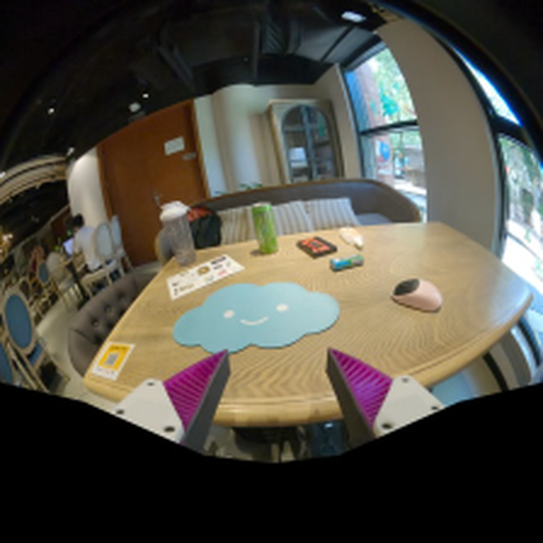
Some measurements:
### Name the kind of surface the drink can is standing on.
A light wooden tabletop.

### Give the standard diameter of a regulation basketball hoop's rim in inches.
A regulation basketball rim is 18 inches in diameter.

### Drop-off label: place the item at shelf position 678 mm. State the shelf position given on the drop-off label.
The shelf position is 678 mm.

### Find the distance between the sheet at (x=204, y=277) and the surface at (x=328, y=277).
Estimated: 33.1 centimeters.

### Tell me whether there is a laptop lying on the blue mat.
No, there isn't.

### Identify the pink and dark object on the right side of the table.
It is a computer mouse.

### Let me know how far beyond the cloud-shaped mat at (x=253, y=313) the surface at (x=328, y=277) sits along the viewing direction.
The surface at (x=328, y=277) sits 7.6 centimeters further back.

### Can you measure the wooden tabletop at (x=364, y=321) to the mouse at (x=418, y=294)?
It's about 11.5 centimeters.

